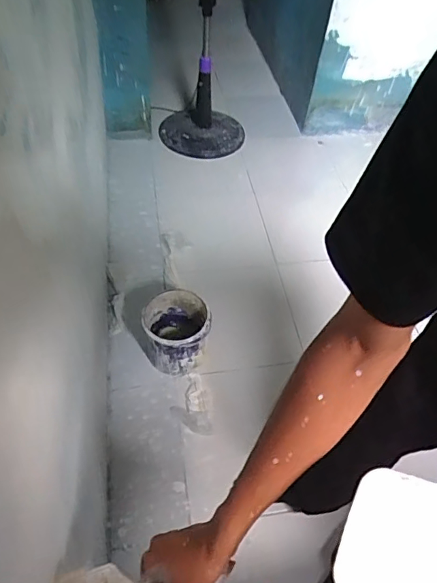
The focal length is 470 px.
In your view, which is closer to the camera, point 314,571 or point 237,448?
point 314,571

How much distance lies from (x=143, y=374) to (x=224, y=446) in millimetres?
319

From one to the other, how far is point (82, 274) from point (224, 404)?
0.594 m

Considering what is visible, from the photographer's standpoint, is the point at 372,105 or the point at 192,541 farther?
the point at 372,105

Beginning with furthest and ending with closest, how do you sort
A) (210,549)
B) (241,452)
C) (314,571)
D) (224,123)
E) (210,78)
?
(224,123), (210,78), (241,452), (314,571), (210,549)

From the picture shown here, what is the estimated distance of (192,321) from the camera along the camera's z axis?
4.694ft

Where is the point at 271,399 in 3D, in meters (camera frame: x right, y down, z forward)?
(0.155, 0.313, 1.386)

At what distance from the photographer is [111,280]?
157.0 cm

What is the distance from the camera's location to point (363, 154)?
2154 mm

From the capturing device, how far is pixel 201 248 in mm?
1759

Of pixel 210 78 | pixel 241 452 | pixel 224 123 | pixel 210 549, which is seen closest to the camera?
pixel 210 549

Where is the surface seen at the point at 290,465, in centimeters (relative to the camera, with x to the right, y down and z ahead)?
(7.1, 16.9, 46.7)

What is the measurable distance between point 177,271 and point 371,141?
3.632 feet

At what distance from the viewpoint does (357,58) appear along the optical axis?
194.2 cm

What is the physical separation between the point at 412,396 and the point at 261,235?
146.6cm

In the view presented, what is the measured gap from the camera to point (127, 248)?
5.423 feet

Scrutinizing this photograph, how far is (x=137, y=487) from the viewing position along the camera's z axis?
3.973ft

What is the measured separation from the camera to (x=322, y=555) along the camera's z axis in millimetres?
1103

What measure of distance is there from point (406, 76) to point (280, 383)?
1.535m

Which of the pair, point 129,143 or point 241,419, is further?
point 129,143

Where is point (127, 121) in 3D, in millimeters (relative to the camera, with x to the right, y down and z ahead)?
(-424, -794, 2202)

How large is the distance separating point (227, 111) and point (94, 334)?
4.230ft

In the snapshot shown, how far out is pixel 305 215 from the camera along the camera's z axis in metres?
2.123
